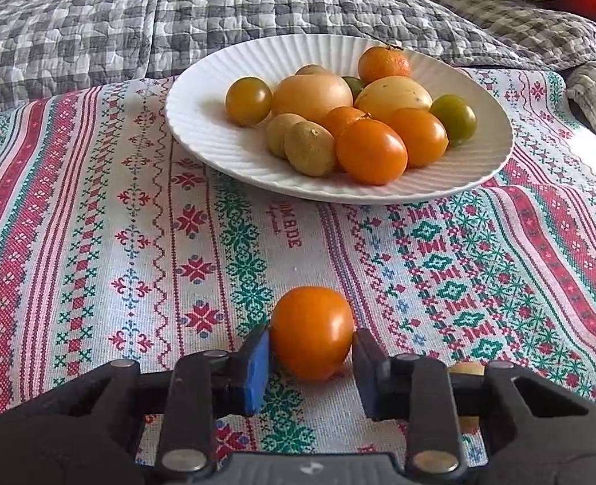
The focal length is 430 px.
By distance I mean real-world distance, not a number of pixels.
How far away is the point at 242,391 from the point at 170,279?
0.105 m

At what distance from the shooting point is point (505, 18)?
16.62 inches

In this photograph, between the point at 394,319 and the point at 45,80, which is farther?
the point at 45,80

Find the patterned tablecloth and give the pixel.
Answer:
[36, 247]

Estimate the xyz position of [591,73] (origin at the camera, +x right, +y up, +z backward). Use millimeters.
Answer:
(291, 168, -327)

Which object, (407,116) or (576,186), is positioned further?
(576,186)

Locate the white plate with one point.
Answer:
(208, 144)

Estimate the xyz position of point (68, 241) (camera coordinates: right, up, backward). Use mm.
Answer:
(-119, 0, -200)

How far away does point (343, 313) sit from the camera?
0.150 m

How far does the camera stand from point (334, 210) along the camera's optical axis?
0.214 meters

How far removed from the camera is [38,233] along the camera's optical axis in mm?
201

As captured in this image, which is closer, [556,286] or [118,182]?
[556,286]

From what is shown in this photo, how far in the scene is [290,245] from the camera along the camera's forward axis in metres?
0.207

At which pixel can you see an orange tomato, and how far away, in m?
[312,340], 0.143 m

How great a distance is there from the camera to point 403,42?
0.349 metres

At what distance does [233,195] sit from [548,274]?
173 millimetres

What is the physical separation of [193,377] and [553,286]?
0.615ft

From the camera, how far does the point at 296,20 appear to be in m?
0.346

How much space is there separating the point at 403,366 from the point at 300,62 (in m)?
0.266

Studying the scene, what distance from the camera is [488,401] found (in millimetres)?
83
